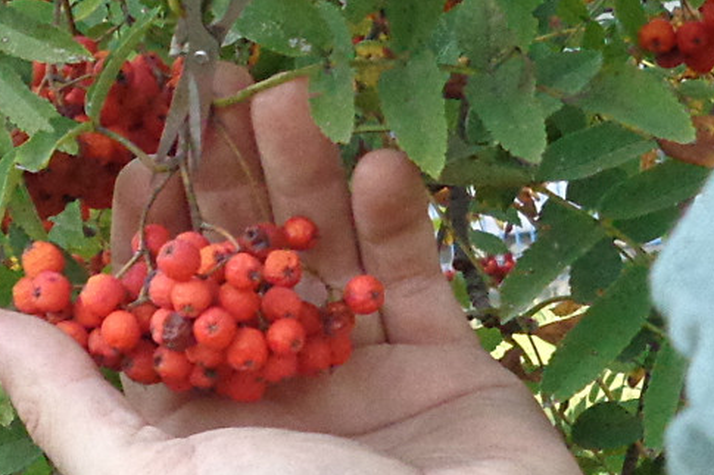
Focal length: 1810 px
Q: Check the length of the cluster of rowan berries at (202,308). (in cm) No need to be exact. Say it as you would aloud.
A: nine centimetres
